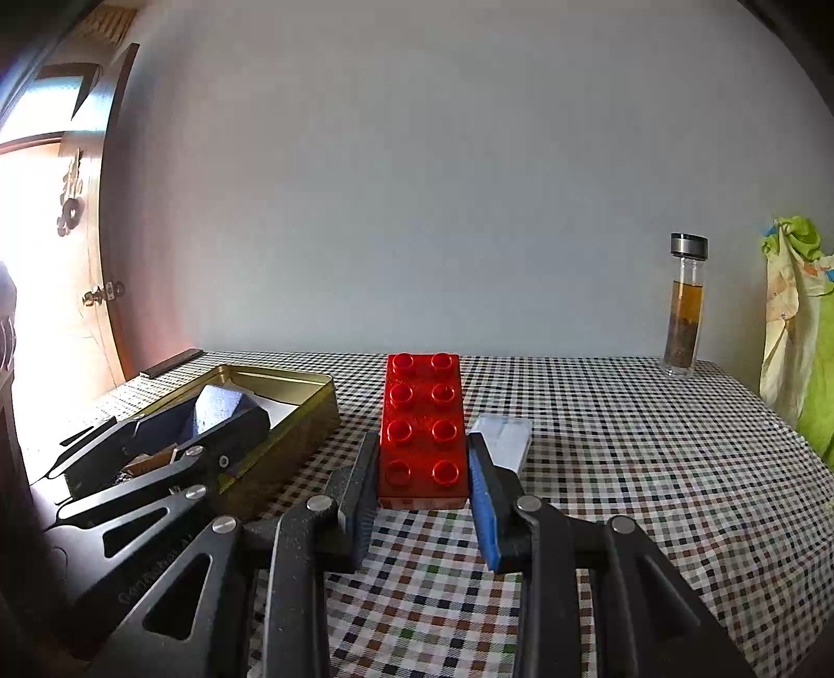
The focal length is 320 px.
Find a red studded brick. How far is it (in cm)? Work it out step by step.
Pixel: (422, 428)
Edges: (380, 431), (465, 431)
Span in pixels = 465 - 380 = 85 px
Actual span ~ 3.0 cm
Depth = focal length * actual span / span in pixels = 320 * 3.0 / 85 = 11.3 cm
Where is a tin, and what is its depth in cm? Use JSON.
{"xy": [292, 418], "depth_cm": 25.3}
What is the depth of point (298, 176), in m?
0.48
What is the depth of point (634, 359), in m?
0.45
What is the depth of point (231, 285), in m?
0.59
